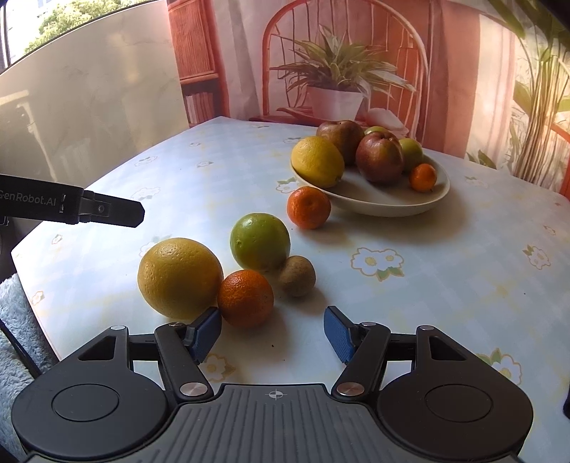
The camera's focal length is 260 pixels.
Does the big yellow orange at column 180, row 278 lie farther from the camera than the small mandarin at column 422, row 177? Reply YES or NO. NO
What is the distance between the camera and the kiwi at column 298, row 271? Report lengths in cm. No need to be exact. Approximately 18 cm.
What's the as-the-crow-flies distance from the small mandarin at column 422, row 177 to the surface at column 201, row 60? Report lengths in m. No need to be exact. About 0.71 m apart.
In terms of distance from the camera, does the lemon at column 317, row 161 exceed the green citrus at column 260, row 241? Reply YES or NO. YES
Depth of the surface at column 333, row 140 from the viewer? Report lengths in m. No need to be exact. Estimated at 0.30 m.
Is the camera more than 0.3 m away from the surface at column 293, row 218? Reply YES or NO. NO
